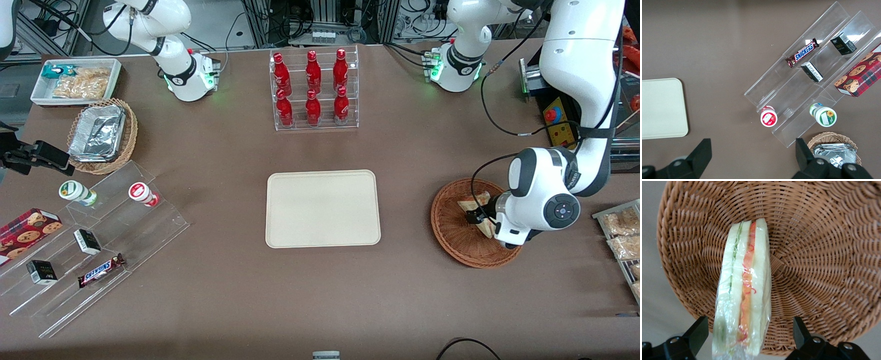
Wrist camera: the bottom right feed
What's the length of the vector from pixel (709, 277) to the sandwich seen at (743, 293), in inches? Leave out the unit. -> 4.7
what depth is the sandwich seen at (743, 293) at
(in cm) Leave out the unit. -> 14.6
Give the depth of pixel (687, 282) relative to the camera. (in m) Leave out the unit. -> 0.220
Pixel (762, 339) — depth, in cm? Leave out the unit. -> 14.7
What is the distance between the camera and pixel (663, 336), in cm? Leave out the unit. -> 35.4
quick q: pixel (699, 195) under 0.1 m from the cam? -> no
